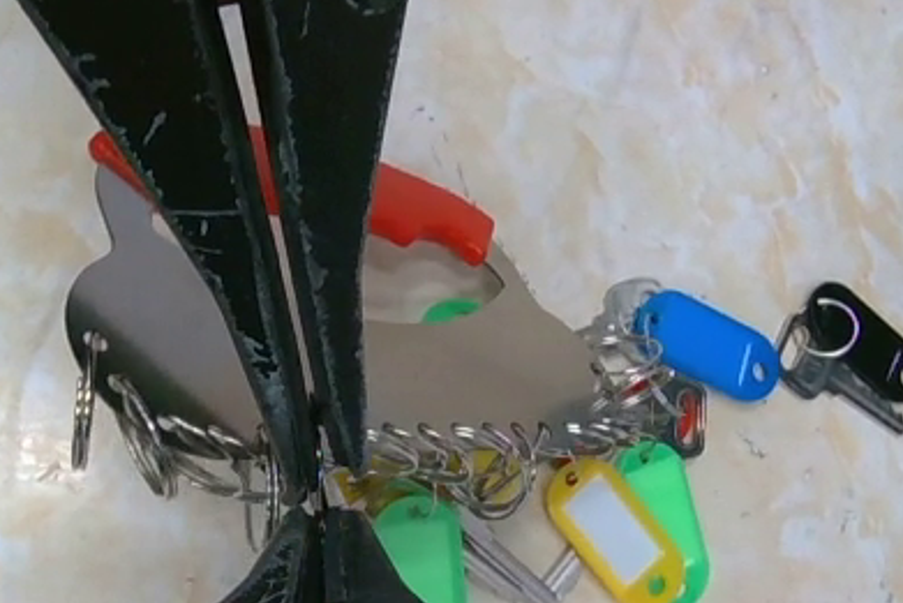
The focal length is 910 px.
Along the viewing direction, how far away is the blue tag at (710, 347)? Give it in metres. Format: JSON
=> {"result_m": 0.253}
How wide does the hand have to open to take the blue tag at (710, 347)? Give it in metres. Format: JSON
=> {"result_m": 0.020}
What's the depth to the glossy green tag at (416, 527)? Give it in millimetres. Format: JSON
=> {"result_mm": 215}
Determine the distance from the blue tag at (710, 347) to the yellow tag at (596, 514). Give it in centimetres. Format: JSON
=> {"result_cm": 5.7}
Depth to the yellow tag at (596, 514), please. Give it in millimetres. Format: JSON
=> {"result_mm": 245}
